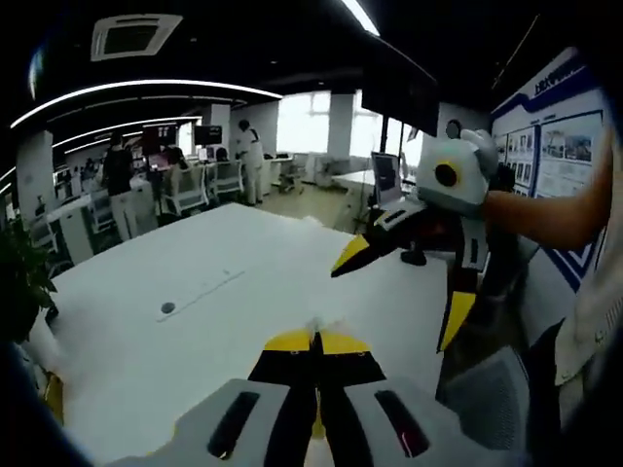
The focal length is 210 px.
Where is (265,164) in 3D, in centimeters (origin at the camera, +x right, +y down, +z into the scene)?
(-99.7, -135.8, 385.1)

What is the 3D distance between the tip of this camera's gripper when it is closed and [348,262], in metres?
0.084

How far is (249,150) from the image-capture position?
321.6cm

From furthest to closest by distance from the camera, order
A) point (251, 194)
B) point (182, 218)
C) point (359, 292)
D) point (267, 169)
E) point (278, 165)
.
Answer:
point (278, 165) → point (267, 169) → point (251, 194) → point (182, 218) → point (359, 292)

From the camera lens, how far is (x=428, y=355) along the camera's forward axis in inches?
12.89

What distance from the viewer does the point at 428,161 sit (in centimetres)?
16.3

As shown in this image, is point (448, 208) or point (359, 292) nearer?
point (448, 208)

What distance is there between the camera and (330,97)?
441.5cm

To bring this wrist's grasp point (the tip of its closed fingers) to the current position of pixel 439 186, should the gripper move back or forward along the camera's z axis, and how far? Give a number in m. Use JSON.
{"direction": "forward", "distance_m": 0.042}

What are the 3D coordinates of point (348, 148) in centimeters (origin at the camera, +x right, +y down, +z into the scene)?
(78.8, -207.3, 469.1)

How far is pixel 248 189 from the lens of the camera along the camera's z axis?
3525 mm

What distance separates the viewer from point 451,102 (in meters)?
3.056

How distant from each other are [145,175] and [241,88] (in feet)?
9.663

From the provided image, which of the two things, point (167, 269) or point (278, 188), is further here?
point (278, 188)

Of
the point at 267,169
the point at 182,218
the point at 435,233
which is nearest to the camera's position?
the point at 435,233

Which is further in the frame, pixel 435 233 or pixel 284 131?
pixel 284 131

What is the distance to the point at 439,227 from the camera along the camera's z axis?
0.200 meters

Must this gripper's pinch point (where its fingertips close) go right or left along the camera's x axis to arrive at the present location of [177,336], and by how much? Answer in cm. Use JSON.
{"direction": "left", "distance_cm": 29.5}

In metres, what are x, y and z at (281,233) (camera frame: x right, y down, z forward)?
(-0.139, -0.002, 0.845)

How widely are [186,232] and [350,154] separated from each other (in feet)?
15.058

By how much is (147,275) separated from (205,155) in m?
3.412

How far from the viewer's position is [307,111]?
4.807 metres

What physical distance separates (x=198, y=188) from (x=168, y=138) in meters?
1.224

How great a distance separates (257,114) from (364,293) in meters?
6.524

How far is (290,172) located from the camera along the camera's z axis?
15.308ft

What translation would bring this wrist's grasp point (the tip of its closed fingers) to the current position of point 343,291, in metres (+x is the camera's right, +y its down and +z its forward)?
(0.075, 0.102, 0.404)

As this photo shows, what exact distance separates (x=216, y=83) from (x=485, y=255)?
4.929 m
